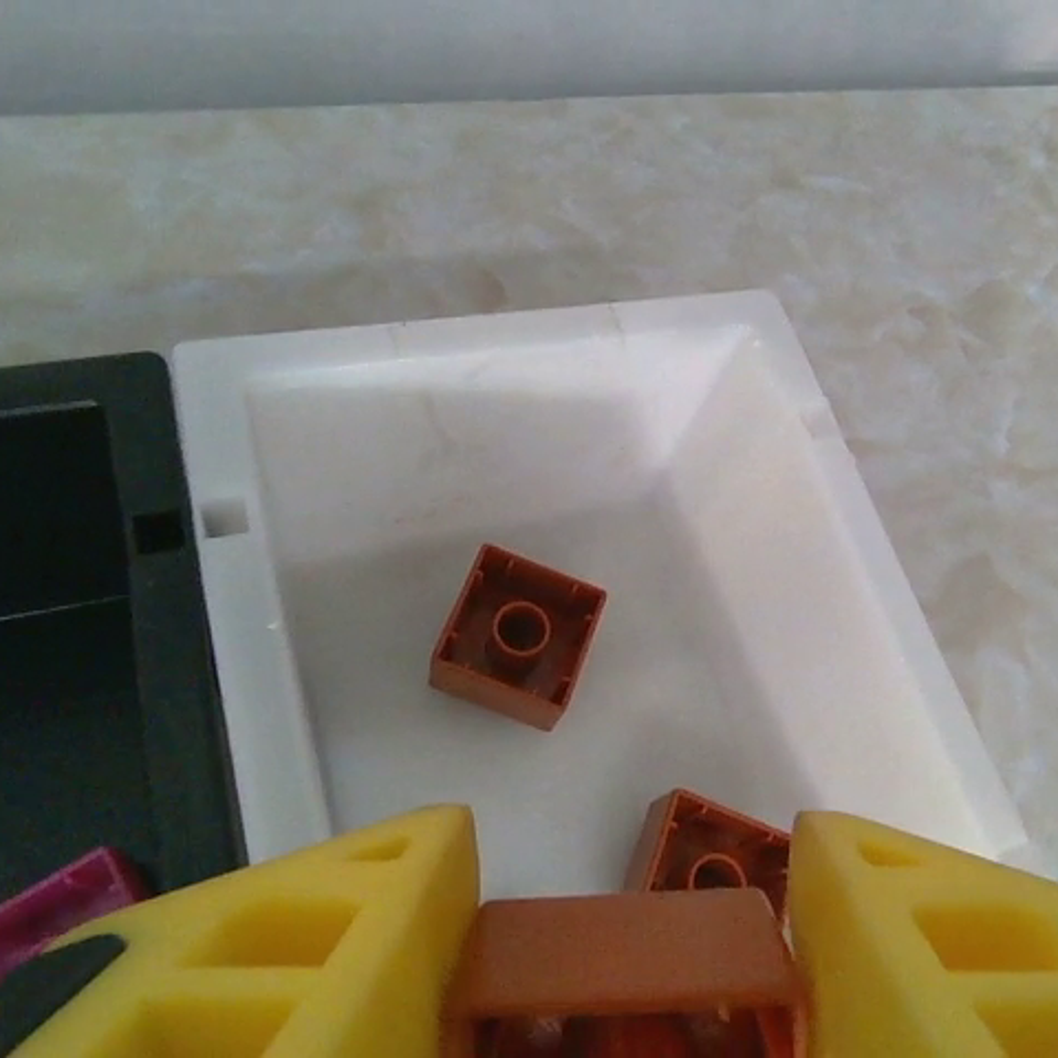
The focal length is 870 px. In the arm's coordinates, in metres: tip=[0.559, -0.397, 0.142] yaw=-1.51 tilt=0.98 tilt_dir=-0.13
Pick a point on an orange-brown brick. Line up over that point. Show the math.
Orange-brown brick: at (620, 959)
Going straight down, the gripper lands at: (634, 852)
Offset right in the image ≈ -0.003 m
Offset up in the image ≈ -0.011 m
Image right, in the arm's axes = (cos(yaw), sin(yaw)) = (cos(-1.51), sin(-1.51)) = (0.061, -0.998)
Image up, in the arm's axes = (-sin(yaw), cos(yaw)) = (0.998, 0.061)
Move = offset right · image right + offset up · image up = -0.003 · (0.061, -0.998) + (-0.011) · (0.998, 0.061) = (-0.011, 0.002) m
Goal = tip + move = (0.559, -0.397) + (-0.011, 0.002) = (0.548, -0.395) m
Distance to move = √((-0.011)² + 0.002²) = 0.011 m
Lined up to begin with (within 0.02 m)? 0.011 < 0.02, so yes
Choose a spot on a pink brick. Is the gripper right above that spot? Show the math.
Pink brick: at (38, 915)
Going straight down, the gripper lands at: (634, 852)
Offset right in the image ≈ -0.082 m
Offset up in the image ≈ -0.002 m
Image right, in the arm's axes = (cos(yaw), sin(yaw)) = (cos(-1.51), sin(-1.51)) = (0.061, -0.998)
Image up, in the arm's axes = (-sin(yaw), cos(yaw)) = (0.998, 0.061)
Move = offset right · image right + offset up · image up = -0.082 · (0.061, -0.998) + (-0.002) · (0.998, 0.061) = (-0.007, 0.082) m
Goal = tip + move = (0.559, -0.397) + (-0.007, 0.082) = (0.552, -0.315) m
Distance to move = √((-0.007)² + 0.082²) = 0.082 m
Lined up (within 0.02 m)? 0.082 ≥ 0.02, so no
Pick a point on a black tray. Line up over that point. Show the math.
Black tray: at (47, 574)
Going straight down, the gripper lands at: (634, 852)
Offset right in the image ≈ -0.100 m
Offset up in the image ≈ 0.063 m
Image right, in the arm's axes = (cos(yaw), sin(yaw)) = (cos(-1.51), sin(-1.51)) = (0.061, -0.998)
Image up, in the arm's axes = (-sin(yaw), cos(yaw)) = (0.998, 0.061)
Move = offset right · image right + offset up · image up = -0.100 · (0.061, -0.998) + 0.063 · (0.998, 0.061) = (0.057, 0.104) m
Goal = tip + move = (0.559, -0.397) + (0.057, 0.104) = (0.616, -0.293) m
Distance to move = √(0.057² + 0.104²) = 0.119 m
Lined up to begin with (within 0.02 m)? 0.119 ≥ 0.02, so no
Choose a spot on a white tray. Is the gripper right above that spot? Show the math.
White tray: at (488, 331)
Going straight down, the gripper lands at: (634, 852)
Offset right in the image ≈ -0.019 m
Offset up in the image ≈ 0.098 m
Image right, in the arm's axes = (cos(yaw), sin(yaw)) = (cos(-1.51), sin(-1.51)) = (0.061, -0.998)
Image up, in the arm's axes = (-sin(yaw), cos(yaw)) = (0.998, 0.061)
Move = offset right · image right + offset up · image up = -0.019 · (0.061, -0.998) + 0.098 · (0.998, 0.061) = (0.097, 0.025) m
Goal = tip + move = (0.559, -0.397) + (0.097, 0.025) = (0.656, -0.372) m
Distance to move = √(0.097² + 0.025²) = 0.100 m
Lined up (within 0.02 m)? 0.100 ≥ 0.02, so no
